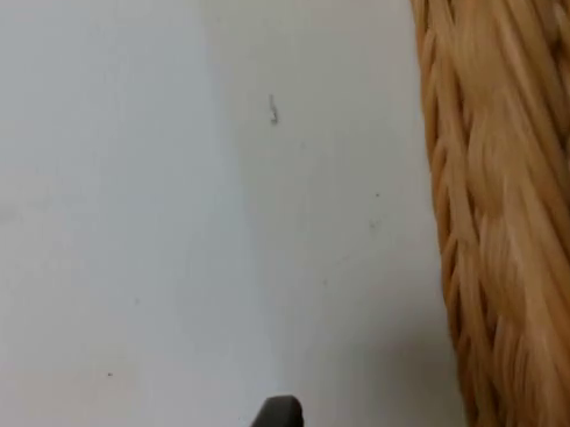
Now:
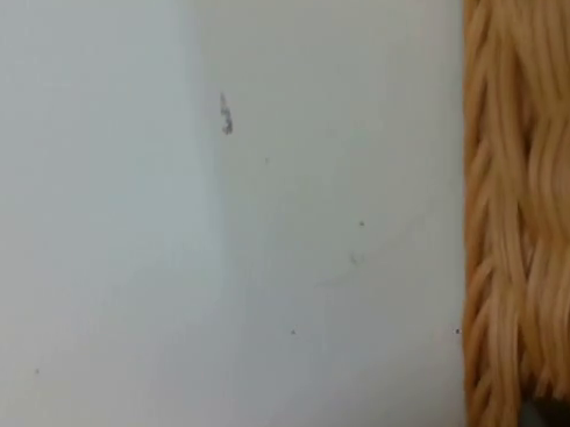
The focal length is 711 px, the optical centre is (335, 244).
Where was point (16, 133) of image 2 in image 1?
[121, 124]
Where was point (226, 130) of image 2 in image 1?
[272, 121]
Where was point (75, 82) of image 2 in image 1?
[162, 86]
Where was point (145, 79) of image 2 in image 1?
[212, 84]
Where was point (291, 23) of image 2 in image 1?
[320, 40]
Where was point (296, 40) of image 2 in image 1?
[323, 52]
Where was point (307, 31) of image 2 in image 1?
[332, 46]
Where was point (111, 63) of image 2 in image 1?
[187, 72]
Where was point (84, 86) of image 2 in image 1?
[168, 90]
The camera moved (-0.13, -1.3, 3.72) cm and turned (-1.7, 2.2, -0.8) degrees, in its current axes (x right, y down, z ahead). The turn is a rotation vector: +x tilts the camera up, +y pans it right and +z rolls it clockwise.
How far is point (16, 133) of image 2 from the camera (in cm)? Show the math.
Match in image 1: (121, 124)
Lens distortion: small
Corrected for the turn = (121, 124) rotated by (1.7, -2.2, 0.8) degrees = (91, 97)
Parallax in x = 91 - 16 = 75 px
Pixels from centre = 91 - 335 = -244 px
Depth = (focal length * move right - pixels from centre * move ahead) / parallax = (711 * (-0.13) - (-244) * 3.72) / 75 = (-92.43 - (-907.68)) / 75 = 815.25 / 75 = 10.9 cm
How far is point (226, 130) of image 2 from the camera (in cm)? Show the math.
Match in image 1: (272, 121)
Lens distortion: small
Corrected for the turn = (272, 121) rotated by (1.7, -2.2, 0.8) degrees = (246, 98)
Parallax in y = 98 - 130 = -32 px
Pixels from centre = 98 - 244 = -146 px
Depth = (focal length * move down - pixels from centre * move ahead) / parallax = (711 * (-1.3) - (-146) * 3.72) / (-32) = (-924.3 - (-543.12)) / (-32) = -381.18 / (-32) = 11.9 cm
